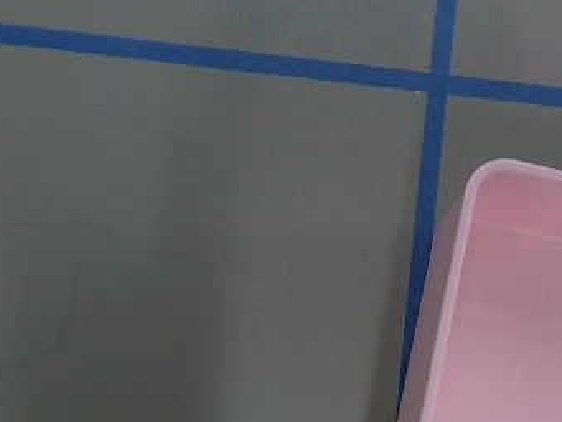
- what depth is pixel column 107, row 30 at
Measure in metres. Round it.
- Looks like 0.40 metres.
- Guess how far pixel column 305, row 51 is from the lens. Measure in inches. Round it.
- Its depth is about 15 inches.
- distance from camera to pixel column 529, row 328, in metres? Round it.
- About 0.37 metres from the camera.
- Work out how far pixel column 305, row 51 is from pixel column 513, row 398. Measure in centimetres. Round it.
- ~20 centimetres
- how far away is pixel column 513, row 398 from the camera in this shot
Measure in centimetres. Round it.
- I'd say 37 centimetres.
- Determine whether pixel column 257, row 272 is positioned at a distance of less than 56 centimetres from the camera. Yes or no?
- Yes.
